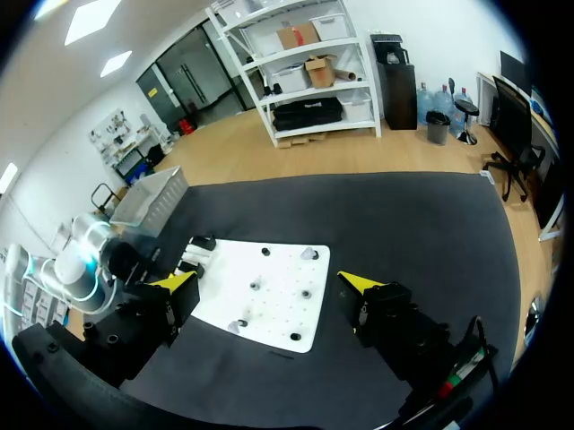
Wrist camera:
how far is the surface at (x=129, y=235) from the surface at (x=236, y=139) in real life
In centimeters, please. 239
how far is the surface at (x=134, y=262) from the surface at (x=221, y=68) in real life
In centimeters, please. 394
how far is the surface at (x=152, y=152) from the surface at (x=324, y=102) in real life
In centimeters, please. 388
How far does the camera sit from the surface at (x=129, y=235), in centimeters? 55
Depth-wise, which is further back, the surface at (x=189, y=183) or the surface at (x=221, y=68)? surface at (x=221, y=68)
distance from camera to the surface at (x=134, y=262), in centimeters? 28
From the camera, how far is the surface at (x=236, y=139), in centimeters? 266
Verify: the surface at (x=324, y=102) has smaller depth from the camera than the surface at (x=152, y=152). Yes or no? yes
